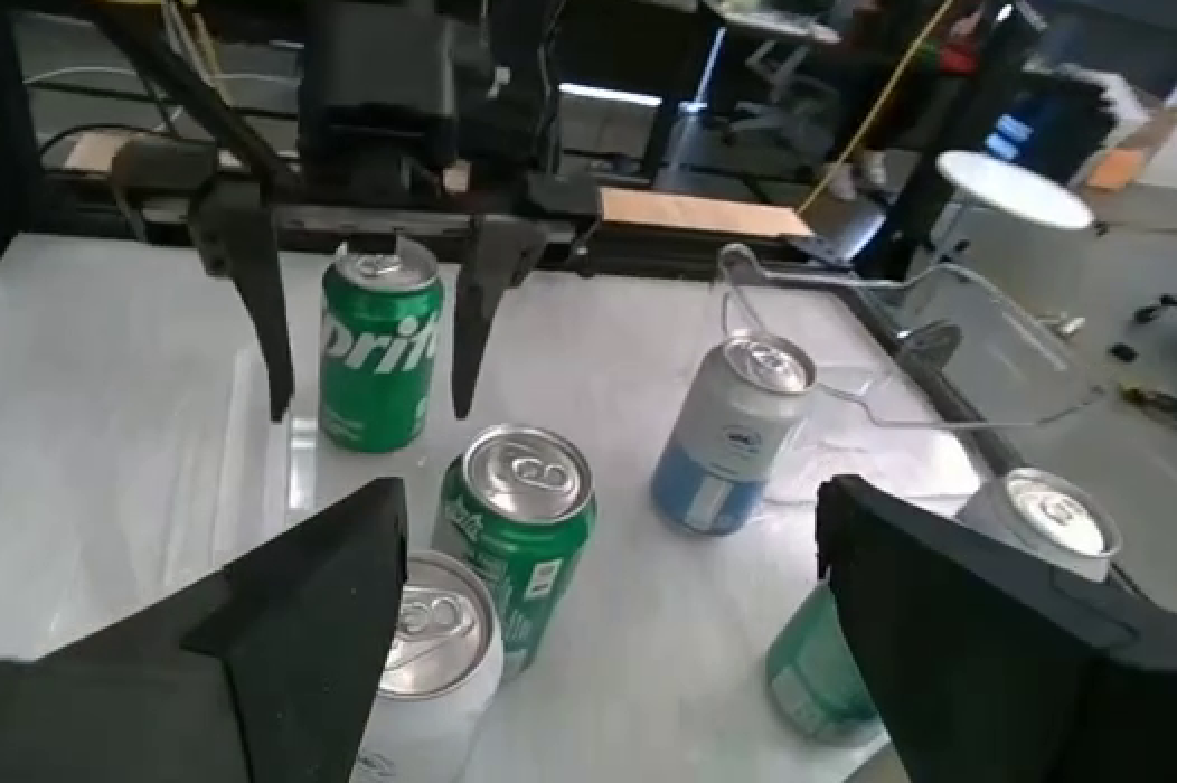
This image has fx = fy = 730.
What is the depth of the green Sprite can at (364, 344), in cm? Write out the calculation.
True span ≈ 6.1 cm
Edges: (324, 342), (438, 348)
Span in pixels = sqrt((438 - 324)^2 + (348 - 342)^2) = 114 px
Distance = focal length * true span / span in pixels = 730 * 6.1 / 114 = 39.1 cm
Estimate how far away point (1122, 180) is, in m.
3.962
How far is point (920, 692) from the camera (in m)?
0.081
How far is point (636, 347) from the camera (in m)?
0.596
